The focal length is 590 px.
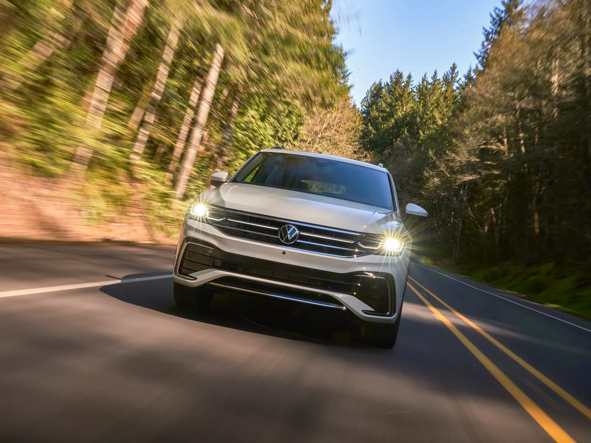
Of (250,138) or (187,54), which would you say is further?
(250,138)

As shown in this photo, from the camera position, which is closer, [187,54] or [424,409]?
[424,409]

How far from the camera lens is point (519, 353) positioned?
712 cm

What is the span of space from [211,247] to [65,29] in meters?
10.1

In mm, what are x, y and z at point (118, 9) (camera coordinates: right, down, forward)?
(-3988, -4786, 13367)

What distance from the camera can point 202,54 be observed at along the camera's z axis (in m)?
17.8

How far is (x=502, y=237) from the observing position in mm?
36031

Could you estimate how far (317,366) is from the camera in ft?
15.6

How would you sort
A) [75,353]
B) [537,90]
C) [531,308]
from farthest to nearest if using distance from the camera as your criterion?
[537,90], [531,308], [75,353]

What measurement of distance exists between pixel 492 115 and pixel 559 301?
1506 centimetres

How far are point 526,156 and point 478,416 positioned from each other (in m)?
24.5

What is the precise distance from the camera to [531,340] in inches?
336

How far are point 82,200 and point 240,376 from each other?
930 centimetres

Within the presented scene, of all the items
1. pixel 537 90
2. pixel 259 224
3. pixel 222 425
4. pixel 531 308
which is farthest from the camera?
pixel 537 90

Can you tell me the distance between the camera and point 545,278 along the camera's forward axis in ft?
80.9

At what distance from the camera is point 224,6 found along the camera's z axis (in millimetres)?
14000

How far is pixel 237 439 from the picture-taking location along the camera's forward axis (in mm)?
3043

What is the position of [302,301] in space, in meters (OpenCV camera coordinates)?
(0.06, 0.69, 5.13)

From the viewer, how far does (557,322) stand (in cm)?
1251

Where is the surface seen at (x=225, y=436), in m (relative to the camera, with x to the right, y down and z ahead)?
(-0.36, 1.11, 3.05)

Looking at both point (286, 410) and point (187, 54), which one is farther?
point (187, 54)

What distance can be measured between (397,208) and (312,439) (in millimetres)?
3818

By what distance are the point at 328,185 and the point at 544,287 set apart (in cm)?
1961
